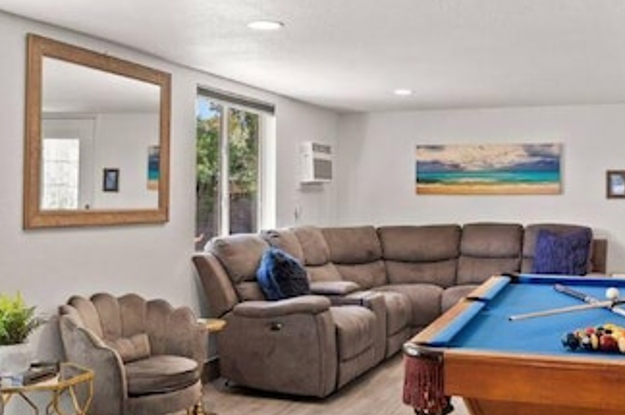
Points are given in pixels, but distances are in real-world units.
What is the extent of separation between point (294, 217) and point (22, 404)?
3.38 meters

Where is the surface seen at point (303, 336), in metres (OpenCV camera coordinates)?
(-0.04, 0.81, 4.55)

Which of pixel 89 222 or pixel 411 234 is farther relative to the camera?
pixel 411 234

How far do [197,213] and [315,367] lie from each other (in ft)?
5.02

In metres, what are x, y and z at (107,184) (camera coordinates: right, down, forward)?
(-1.19, -0.14, 4.35)

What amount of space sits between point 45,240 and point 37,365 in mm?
882

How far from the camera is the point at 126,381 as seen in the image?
11.7ft

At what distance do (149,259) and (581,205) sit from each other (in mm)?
4215

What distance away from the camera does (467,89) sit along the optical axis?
19.3 feet

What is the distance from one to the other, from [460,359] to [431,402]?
158mm

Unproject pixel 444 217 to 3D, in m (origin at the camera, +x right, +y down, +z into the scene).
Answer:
(1.38, 0.10, 7.37)

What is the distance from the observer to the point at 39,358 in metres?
3.81

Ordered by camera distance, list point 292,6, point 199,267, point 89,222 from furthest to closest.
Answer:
1. point 199,267
2. point 89,222
3. point 292,6

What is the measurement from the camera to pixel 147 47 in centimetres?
436

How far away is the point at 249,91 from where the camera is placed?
5897 mm

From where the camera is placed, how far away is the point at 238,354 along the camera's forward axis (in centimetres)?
479

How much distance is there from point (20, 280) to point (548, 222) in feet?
16.1

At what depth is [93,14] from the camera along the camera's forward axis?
3.61m

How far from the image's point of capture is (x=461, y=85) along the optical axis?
5675 millimetres

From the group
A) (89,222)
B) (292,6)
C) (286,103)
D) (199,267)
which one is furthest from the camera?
(286,103)

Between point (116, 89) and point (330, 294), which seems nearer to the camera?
point (116, 89)

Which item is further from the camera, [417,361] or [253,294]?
[253,294]

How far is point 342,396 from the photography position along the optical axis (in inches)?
185
